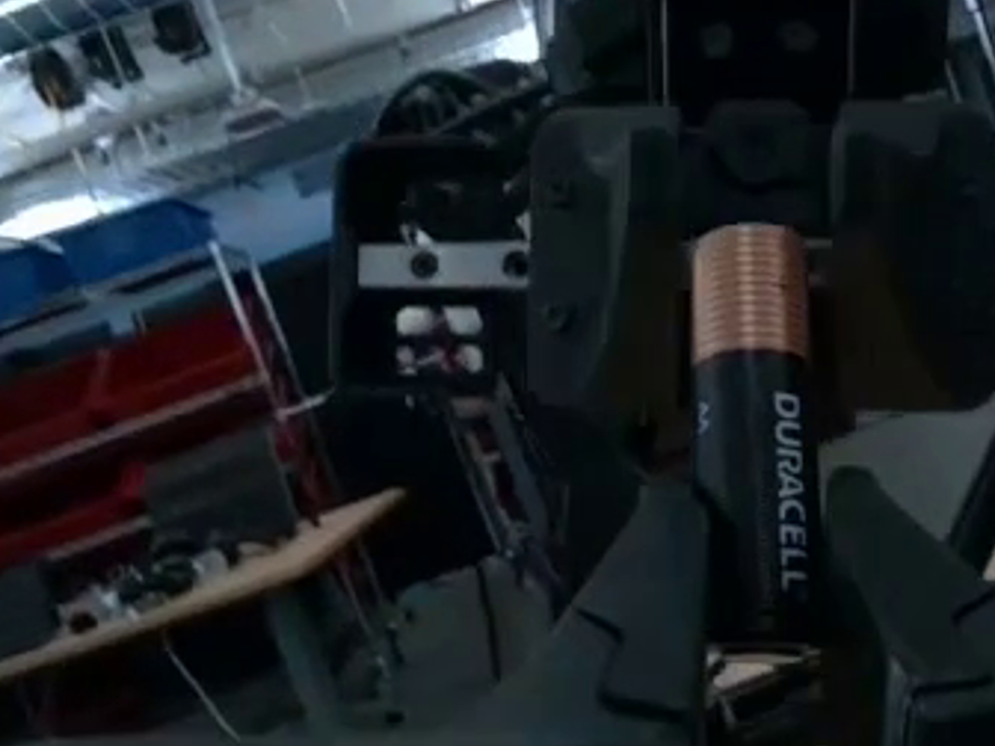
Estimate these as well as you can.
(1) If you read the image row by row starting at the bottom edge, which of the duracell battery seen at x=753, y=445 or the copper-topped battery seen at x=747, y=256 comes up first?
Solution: the duracell battery
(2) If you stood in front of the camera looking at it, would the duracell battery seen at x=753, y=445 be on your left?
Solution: yes
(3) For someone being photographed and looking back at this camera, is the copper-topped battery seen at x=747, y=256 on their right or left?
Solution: left
